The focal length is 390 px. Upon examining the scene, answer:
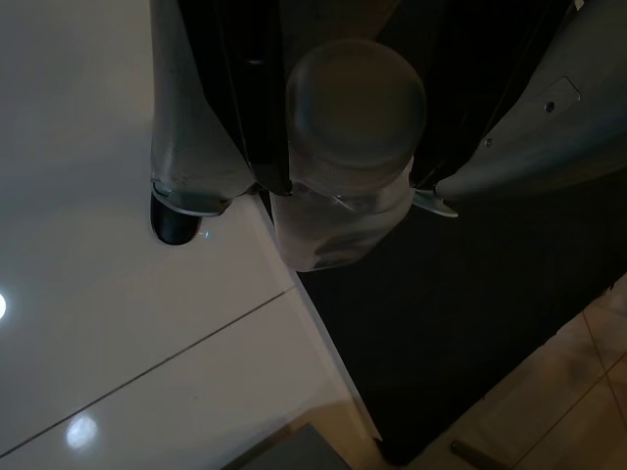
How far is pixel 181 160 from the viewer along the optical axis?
217 millimetres

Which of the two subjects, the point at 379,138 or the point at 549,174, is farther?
the point at 549,174

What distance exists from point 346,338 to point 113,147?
464 millimetres

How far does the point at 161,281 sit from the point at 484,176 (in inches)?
18.00

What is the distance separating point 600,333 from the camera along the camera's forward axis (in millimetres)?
999

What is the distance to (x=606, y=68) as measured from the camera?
196mm

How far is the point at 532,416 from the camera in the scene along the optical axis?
0.91 m

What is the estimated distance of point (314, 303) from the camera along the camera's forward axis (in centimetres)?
64.5

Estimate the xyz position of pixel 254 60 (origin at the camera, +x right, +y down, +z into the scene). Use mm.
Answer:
(-10, -31, 66)

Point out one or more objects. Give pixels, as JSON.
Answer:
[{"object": "clear bottle", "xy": [353, 109]}]

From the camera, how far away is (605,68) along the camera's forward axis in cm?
19.6

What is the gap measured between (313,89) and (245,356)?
57.0 centimetres

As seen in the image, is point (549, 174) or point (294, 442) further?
point (294, 442)

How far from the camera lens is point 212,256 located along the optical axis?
1.940ft

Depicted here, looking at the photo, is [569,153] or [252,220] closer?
[569,153]

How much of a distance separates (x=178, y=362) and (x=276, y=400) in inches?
6.66

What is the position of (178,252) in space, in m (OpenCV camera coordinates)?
(-0.201, 0.017, 0.575)

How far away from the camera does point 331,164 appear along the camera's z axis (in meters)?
0.10
